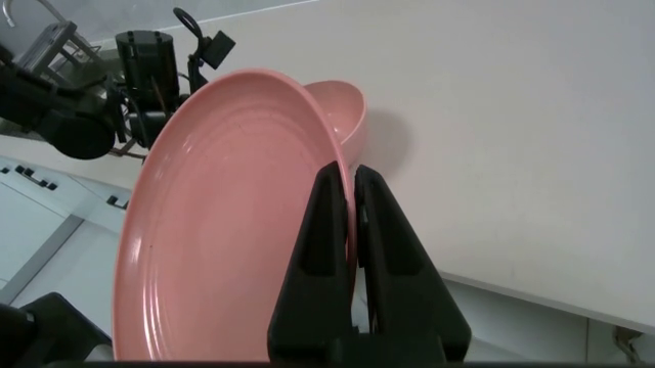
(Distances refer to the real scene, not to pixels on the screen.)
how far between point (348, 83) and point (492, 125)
Somewhere around 17.6 centimeters.

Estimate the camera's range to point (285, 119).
16.9 centimeters from the camera.

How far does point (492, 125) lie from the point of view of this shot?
38.1 centimeters.

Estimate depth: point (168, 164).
Roughly 21.0 centimeters from the viewpoint.

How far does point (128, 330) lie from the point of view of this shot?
Depth: 18.8 centimeters.

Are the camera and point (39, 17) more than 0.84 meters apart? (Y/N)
Y.

